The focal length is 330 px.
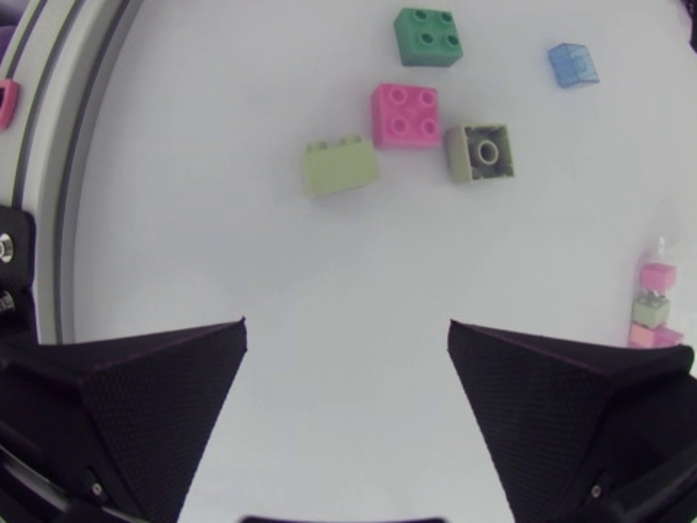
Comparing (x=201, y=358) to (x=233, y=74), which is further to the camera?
(x=233, y=74)

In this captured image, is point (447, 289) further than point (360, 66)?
Yes

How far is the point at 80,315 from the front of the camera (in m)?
0.151

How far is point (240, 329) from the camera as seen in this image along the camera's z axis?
10.1 centimetres

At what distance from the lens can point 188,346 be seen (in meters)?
0.069

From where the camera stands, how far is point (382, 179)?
17.2 centimetres

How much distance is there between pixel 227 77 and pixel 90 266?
5.23 inches

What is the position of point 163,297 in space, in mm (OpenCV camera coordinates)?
(-101, 20, 160)

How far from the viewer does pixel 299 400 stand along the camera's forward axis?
182 millimetres

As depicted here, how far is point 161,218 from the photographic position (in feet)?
0.507

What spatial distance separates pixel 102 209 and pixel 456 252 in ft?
0.678

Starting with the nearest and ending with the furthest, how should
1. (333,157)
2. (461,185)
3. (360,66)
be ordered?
(333,157) → (360,66) → (461,185)

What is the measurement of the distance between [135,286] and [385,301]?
0.464 ft

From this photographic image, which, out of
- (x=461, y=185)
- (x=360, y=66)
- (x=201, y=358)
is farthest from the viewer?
(x=461, y=185)

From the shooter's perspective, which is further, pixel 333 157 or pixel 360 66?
pixel 360 66

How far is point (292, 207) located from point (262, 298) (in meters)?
0.051

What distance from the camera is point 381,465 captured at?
202 millimetres

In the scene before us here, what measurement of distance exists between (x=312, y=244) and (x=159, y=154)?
0.098m

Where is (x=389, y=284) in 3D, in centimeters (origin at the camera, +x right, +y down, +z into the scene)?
(2.3, 1.3, 18.2)

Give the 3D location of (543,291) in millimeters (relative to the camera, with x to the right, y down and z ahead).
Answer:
(138, 23, 205)

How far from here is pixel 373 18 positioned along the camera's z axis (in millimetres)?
157

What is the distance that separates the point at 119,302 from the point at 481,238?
217 millimetres

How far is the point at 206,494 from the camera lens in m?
0.182
